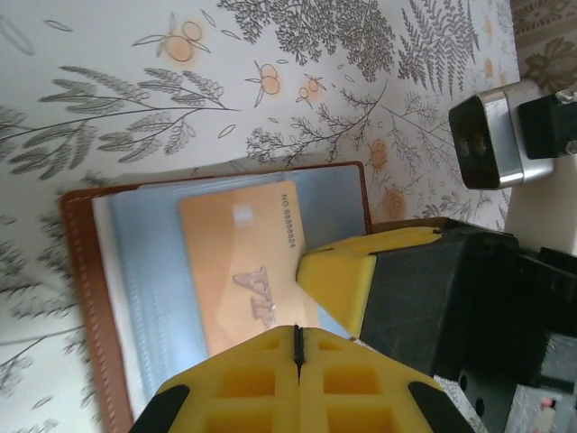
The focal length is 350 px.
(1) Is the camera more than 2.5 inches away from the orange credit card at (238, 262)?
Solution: yes
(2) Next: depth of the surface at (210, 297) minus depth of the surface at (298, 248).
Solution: -1.0 inches
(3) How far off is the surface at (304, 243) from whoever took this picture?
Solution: 6.7 inches
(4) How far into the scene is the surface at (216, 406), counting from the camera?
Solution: 2.3 inches
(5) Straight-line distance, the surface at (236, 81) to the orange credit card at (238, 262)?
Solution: 3.3 inches
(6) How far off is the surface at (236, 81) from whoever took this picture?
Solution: 6.5 inches
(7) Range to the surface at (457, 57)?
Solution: 12.3 inches
